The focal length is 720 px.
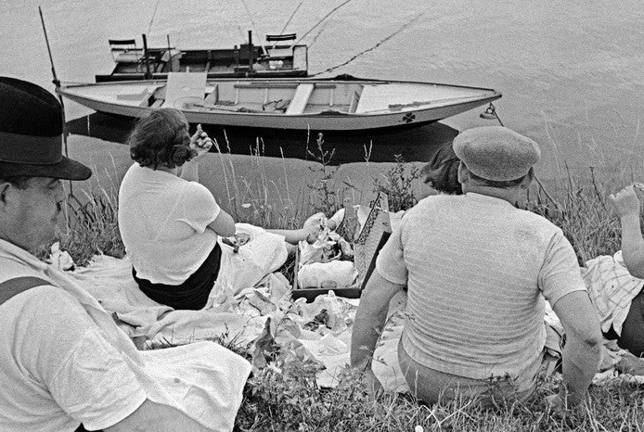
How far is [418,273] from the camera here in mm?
2654

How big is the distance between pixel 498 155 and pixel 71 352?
1.49 metres

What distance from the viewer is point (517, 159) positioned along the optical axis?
8.02 ft

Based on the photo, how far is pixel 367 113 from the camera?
12680 millimetres

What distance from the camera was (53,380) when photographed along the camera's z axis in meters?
1.71

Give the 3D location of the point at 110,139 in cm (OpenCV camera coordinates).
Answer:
(-481, -175, 1671)

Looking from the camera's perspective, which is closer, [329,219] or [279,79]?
[329,219]

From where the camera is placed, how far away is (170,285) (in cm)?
404

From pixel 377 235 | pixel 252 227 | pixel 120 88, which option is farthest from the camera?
pixel 120 88

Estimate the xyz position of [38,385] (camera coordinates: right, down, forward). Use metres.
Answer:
(-0.68, 0.41, 1.76)

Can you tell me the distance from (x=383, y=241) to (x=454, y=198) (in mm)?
1464

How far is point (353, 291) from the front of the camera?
163 inches

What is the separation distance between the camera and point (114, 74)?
1622 cm

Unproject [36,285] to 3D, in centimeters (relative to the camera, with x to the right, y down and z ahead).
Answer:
(-66, 16, 171)

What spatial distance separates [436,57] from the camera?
735 inches

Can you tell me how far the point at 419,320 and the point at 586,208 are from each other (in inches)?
139

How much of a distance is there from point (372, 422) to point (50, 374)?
1293 millimetres

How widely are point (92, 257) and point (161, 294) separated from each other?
1.20 metres

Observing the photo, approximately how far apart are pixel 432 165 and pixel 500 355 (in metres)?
0.85

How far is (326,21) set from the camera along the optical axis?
20.5m

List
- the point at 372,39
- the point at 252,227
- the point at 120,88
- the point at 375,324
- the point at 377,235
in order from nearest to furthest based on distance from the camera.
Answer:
1. the point at 375,324
2. the point at 377,235
3. the point at 252,227
4. the point at 120,88
5. the point at 372,39

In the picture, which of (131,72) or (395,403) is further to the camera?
(131,72)

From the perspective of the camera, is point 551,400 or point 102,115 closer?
point 551,400
